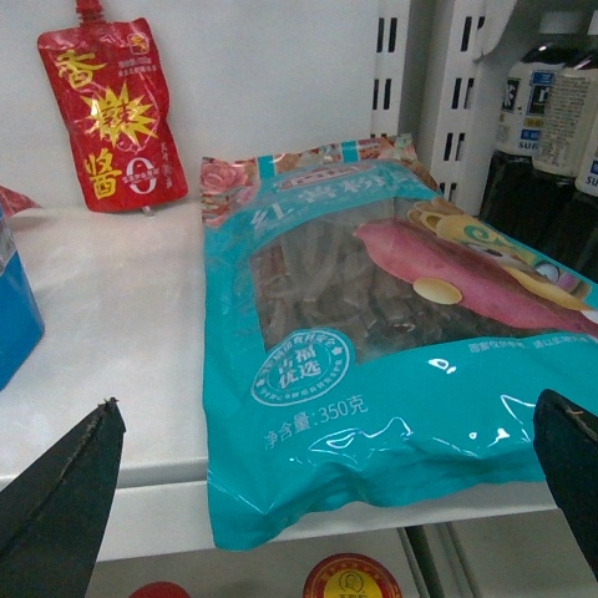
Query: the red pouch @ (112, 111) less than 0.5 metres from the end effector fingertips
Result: yes
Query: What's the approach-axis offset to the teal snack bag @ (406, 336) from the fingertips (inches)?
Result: 3.6 inches
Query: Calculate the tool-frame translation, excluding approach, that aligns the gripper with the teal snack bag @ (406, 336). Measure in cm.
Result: 4.2 centimetres to the right, 3.9 centimetres down
